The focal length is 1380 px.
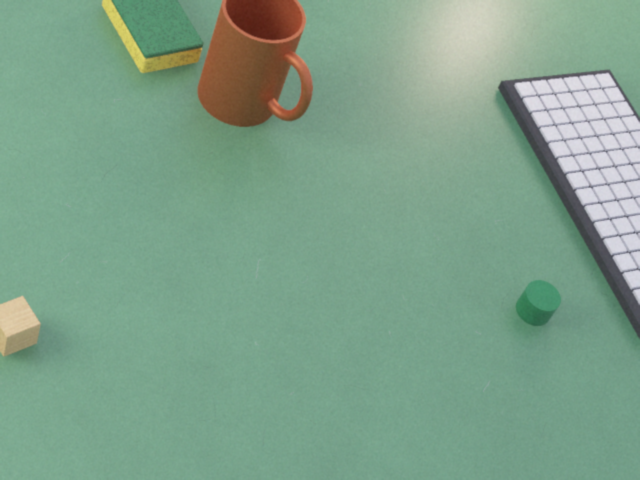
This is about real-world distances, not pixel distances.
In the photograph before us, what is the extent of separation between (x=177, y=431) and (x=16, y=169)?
269 millimetres

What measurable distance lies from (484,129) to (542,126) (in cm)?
5.6

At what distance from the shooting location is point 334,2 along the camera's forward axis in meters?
1.37

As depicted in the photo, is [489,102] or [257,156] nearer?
[257,156]

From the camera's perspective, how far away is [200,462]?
1.02 m

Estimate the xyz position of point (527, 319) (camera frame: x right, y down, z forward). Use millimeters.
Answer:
(177, 68, 1180)

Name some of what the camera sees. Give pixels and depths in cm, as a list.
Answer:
- cylinder (538, 303): 116.8 cm

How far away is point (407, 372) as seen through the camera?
3.669ft

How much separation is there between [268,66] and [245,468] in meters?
0.35

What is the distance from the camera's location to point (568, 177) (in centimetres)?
128.2

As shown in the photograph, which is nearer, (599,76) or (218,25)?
(218,25)

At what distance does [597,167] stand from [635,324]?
172 millimetres

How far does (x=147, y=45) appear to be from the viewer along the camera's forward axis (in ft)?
4.02

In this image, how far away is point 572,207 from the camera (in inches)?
49.85

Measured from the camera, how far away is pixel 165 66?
124.5 cm

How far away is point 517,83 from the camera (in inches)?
52.75

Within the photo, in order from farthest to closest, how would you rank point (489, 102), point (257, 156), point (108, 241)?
point (489, 102)
point (257, 156)
point (108, 241)

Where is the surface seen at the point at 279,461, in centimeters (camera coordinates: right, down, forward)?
(-3.0, 16.6, 103.7)
